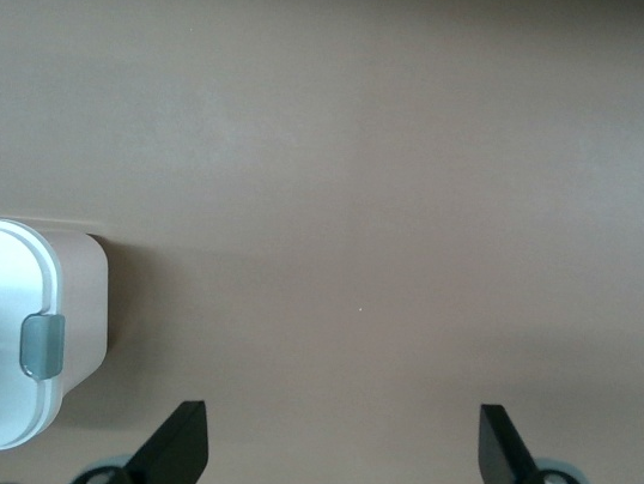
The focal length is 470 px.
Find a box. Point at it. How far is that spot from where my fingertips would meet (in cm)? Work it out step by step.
Where the fingertips would meet: pixel (348, 416), depth ≈ 16.4 cm
Box: pixel (42, 342), depth ≈ 45.5 cm
Forward = object depth - fingertip depth = 45.5 - 16.4 = 29.1 cm
Right of the fingertips ≈ -32.3 cm
Down from the fingertips ≈ 3.4 cm
Distance = √(forward² + right² + down²) = √(29.1² + (-32.3)² + 3.4²) = 43.6 cm
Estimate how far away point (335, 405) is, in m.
0.623
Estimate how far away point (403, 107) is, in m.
0.595
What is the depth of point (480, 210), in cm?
60.5
